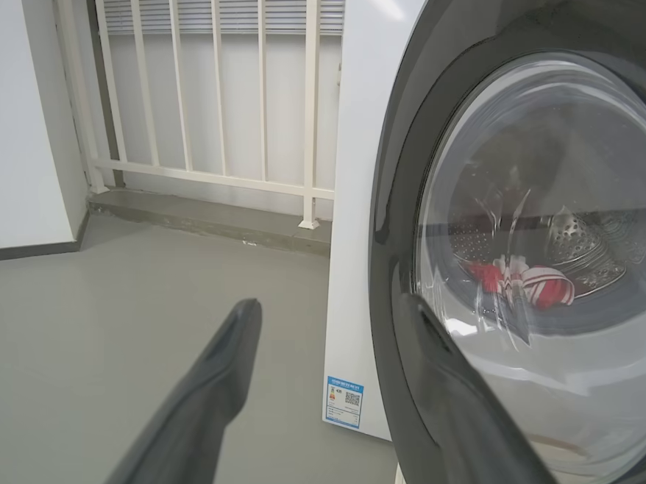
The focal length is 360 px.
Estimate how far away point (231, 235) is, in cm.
130.2
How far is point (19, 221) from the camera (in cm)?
106.8
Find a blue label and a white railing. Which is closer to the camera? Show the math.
Blue label: pixel (344, 402), depth: about 58.9 cm
White railing: pixel (217, 97), depth: about 120.0 cm
Compare the depths: 58.9 < 120.0
Closer: blue label
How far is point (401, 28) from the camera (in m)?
0.370
